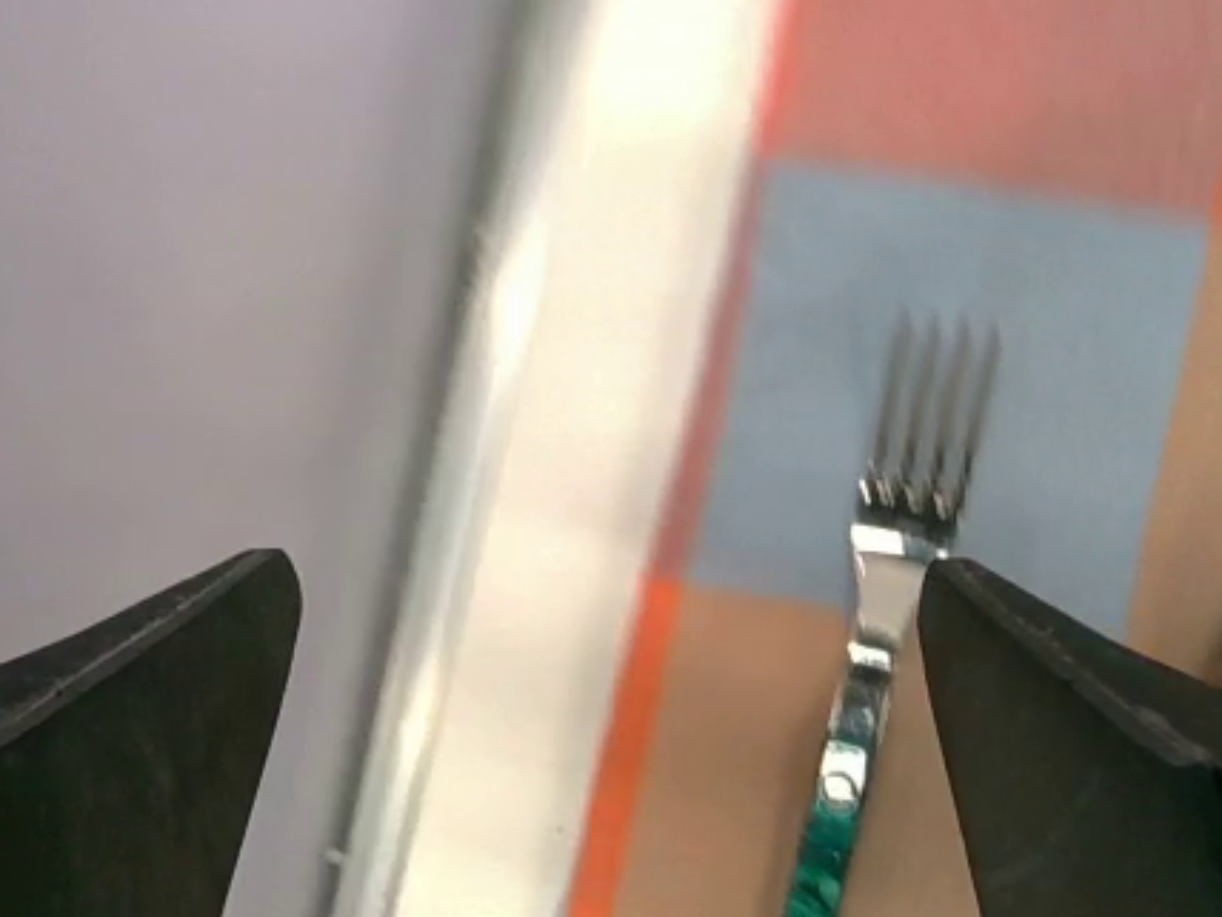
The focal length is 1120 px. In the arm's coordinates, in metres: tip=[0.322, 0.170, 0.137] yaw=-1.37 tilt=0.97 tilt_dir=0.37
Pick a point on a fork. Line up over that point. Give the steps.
Fork: at (875, 721)
Where the gripper would land: (747, 555)
Gap right in the picture ~ 0.031 m
Gap up in the picture ~ -0.039 m
Picture right, in the arm's axes = (cos(yaw), sin(yaw)) = (cos(-1.37), sin(-1.37)) = (0.199, -0.980)
Picture up, in the arm's axes = (-sin(yaw), cos(yaw)) = (0.980, 0.199)
Move = gap right * picture right + gap up * picture up = 0.031 * (0.199, -0.980) + (-0.039) * (0.980, 0.199) = (-0.032, -0.038) m
Goal = tip + move = (0.322, 0.170) + (-0.032, -0.038) = (0.290, 0.132) m
Length of the move = sqrt((-0.032)**2 + (-0.038)**2) = 0.050 m
Lined up already (within 0.02 m)? 0.050 >= 0.02, so no
